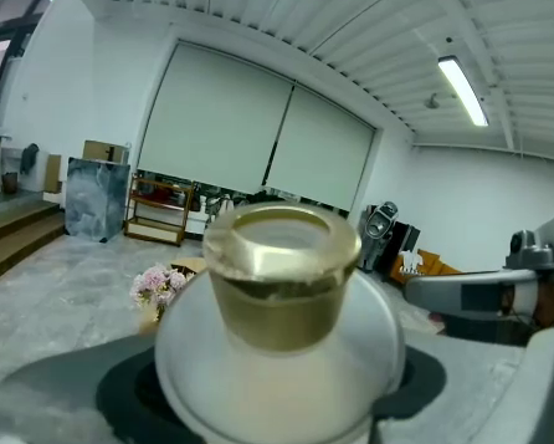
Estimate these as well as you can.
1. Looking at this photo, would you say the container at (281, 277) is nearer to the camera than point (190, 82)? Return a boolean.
True
